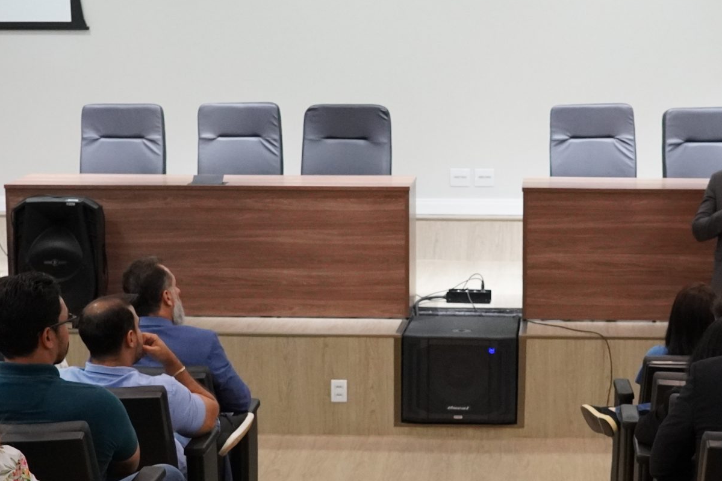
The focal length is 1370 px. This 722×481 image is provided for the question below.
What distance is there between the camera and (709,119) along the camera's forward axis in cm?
694

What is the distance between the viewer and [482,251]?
8759 mm

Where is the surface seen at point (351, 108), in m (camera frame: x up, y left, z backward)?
(0.68, 0.05, -7.11)

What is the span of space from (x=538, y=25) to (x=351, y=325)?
3.38 m

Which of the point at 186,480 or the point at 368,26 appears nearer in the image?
the point at 186,480

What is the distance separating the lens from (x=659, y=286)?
6.07 metres

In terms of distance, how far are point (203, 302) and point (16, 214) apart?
35.2 inches

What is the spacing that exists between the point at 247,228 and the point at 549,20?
3326mm

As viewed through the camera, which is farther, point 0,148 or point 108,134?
point 0,148

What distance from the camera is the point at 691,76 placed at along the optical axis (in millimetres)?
8672

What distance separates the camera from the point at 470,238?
8.78m

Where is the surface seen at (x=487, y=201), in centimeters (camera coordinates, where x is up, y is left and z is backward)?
(25, -82, -884)

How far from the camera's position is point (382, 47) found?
891cm

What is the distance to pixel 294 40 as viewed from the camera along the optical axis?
8977 mm

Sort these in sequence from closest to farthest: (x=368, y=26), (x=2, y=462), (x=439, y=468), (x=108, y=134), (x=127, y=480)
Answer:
(x=2, y=462), (x=127, y=480), (x=439, y=468), (x=108, y=134), (x=368, y=26)

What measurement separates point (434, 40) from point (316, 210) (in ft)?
9.79

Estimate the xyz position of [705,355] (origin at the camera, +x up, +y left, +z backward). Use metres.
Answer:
(-0.32, -0.95, -3.71)

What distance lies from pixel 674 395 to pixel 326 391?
2937 millimetres

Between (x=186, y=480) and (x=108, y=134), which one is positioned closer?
(x=186, y=480)

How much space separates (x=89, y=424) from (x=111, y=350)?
0.68 m

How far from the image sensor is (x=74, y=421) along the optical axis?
2.94 m

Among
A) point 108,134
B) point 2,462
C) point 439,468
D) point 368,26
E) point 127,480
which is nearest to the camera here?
point 2,462

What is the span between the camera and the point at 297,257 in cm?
622
